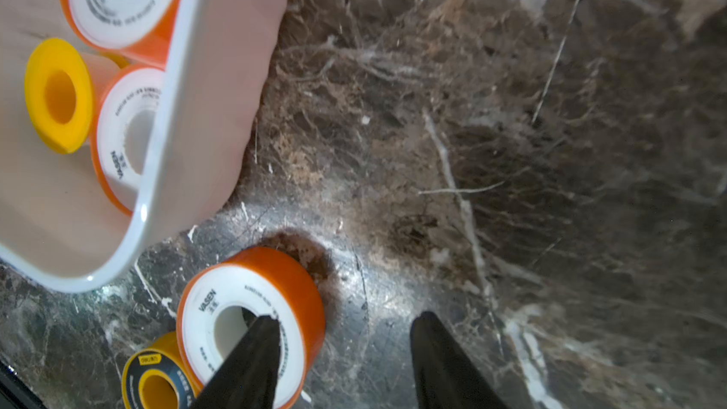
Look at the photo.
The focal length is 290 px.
[request] So, the white storage box at 22,195 or the sealing tape spool at 262,282, which would you say is farther from the gripper's fingertips?
[reply] the white storage box
[request] the spot where the sealing tape spool at 262,282 is: what camera-relative move (left/right, up/down, forward/back) gets the yellow spool at 67,77 there? I need it in millimetres.
[reply] 118 millimetres to the right, then 95 millimetres down, then 31 millimetres back
